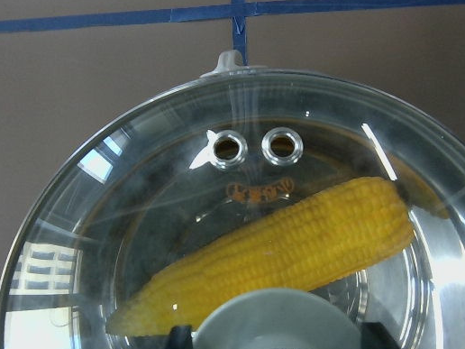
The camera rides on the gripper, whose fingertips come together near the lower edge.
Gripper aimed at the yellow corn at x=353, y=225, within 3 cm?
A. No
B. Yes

A

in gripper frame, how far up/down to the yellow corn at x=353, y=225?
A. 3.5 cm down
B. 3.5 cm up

B

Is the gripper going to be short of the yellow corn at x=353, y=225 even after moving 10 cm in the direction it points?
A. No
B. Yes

A

